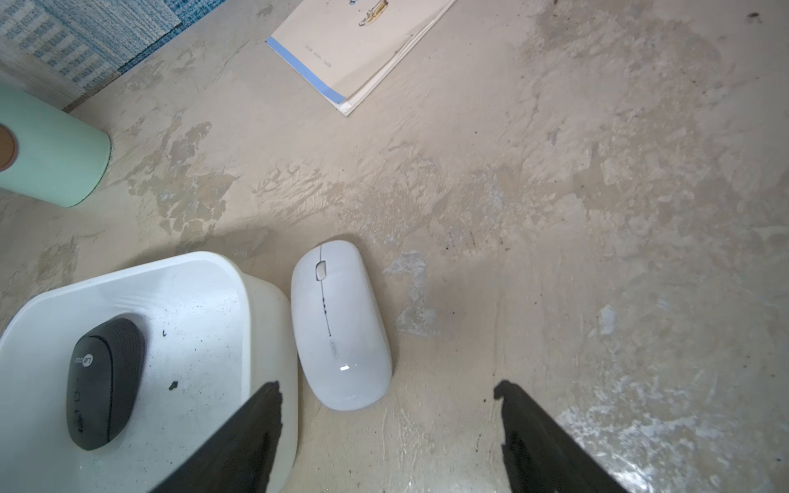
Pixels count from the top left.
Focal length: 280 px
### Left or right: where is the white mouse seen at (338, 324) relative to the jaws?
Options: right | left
left

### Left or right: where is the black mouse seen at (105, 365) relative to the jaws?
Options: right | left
left

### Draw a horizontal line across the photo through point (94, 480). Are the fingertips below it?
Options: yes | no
no

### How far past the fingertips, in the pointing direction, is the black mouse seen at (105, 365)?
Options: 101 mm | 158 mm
101 mm

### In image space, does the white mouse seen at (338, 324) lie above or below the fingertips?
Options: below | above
above

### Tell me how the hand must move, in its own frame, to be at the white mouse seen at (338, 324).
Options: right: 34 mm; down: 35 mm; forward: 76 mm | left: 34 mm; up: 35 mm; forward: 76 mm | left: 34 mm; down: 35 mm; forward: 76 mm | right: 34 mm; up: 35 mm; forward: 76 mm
left: 34 mm; down: 35 mm; forward: 76 mm

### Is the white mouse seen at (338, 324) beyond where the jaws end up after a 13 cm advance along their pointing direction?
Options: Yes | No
No

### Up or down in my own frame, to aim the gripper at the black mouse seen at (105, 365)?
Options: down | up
down

